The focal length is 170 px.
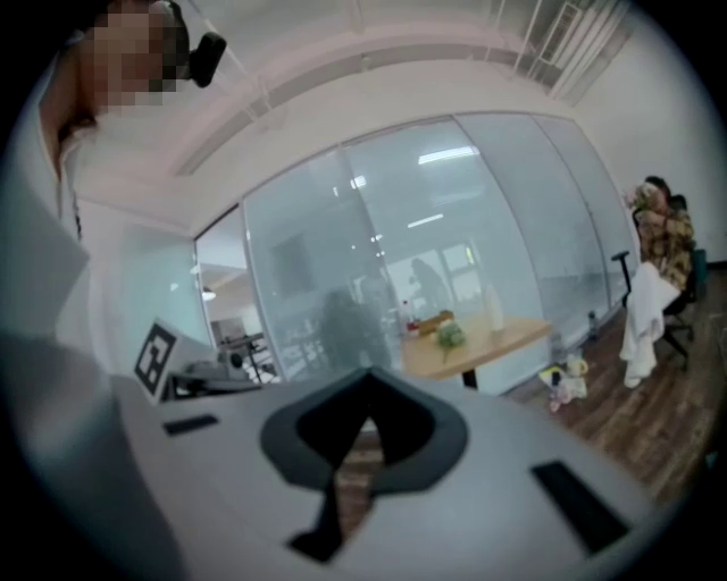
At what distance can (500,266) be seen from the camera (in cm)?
103.4

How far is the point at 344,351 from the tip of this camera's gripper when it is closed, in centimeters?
115.6

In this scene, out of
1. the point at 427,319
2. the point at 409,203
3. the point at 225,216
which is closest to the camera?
the point at 427,319

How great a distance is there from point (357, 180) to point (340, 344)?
123.4cm

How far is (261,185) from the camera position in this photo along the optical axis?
51.64 inches

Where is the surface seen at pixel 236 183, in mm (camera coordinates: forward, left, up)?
(1183, 1177, 939)

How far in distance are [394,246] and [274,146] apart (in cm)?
125.7

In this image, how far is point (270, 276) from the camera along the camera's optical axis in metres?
1.27

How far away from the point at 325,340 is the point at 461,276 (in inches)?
41.92

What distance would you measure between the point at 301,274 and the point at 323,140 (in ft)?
3.69

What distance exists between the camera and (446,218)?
109.5 centimetres

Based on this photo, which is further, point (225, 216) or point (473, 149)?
point (225, 216)

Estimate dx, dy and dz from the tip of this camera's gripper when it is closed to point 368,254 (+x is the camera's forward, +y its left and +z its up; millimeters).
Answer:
(1060, -17, 276)

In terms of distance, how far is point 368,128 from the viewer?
1135 mm

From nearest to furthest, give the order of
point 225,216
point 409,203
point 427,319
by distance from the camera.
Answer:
1. point 427,319
2. point 409,203
3. point 225,216

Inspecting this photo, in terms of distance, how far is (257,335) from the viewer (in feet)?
5.47

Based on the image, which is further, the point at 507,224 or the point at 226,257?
the point at 226,257

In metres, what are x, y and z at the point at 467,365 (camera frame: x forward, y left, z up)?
(0.483, -0.327, -0.259)

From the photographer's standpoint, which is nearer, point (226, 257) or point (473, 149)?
point (473, 149)

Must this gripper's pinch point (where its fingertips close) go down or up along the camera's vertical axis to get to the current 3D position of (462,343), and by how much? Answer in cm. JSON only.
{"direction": "down", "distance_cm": 18.4}

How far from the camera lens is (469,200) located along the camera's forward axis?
3.509ft

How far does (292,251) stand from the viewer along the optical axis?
1249 mm

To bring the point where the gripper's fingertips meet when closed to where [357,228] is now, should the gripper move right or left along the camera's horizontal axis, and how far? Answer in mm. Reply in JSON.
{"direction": "left", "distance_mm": 63}

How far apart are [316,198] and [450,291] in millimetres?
1217

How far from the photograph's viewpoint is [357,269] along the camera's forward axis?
1176mm

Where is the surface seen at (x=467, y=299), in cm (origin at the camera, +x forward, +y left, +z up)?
(107.0, -68.5, -8.3)

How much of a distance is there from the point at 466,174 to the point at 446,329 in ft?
3.94
